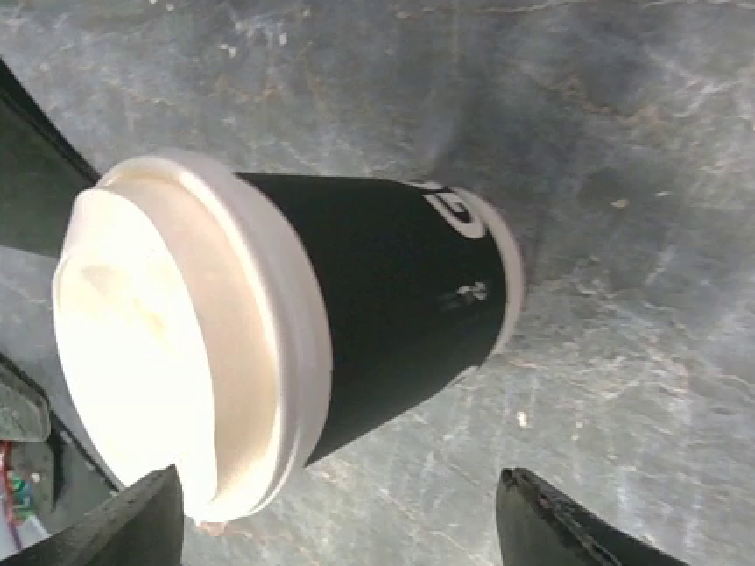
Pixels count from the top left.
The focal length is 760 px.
Prompt: In this image, how far are the gripper's fingertips from the white lid at pixel x=193, y=325? Measure in centimeters. A rough figure will do.
Response: 4 centimeters.

Prompt: How far left or right of the fingertips is the cup? Measure in centimeters. A rough figure will do.
Response: Left 1 centimeter.

Prompt: Estimate how much forward motion is left before the fingertips draw even with the cup. Measure in centimeters. A rough figure will do.
Response: 3 centimeters.

